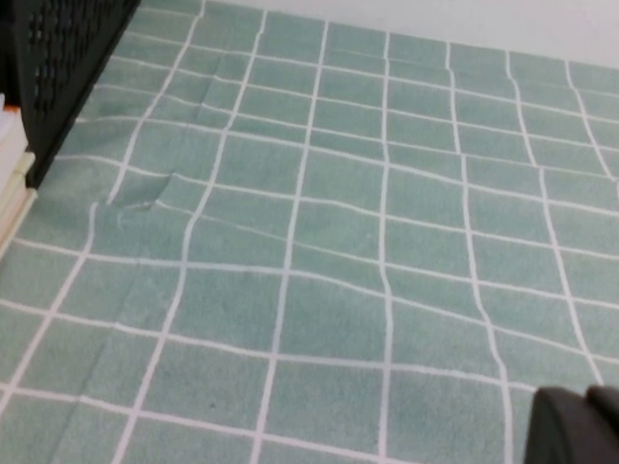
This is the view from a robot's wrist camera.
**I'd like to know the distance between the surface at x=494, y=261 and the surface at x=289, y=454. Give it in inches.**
6.2

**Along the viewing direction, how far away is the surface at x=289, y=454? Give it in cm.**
27.0

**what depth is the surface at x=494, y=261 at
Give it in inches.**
14.4

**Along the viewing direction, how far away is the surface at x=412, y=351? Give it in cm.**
31.2

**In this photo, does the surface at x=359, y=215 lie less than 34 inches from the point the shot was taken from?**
yes

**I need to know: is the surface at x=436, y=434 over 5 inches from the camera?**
yes

